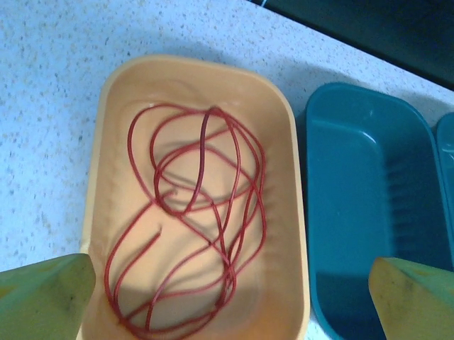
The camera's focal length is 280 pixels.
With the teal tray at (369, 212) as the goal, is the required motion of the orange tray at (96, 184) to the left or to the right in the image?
right

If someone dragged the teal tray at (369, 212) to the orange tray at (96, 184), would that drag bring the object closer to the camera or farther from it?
closer

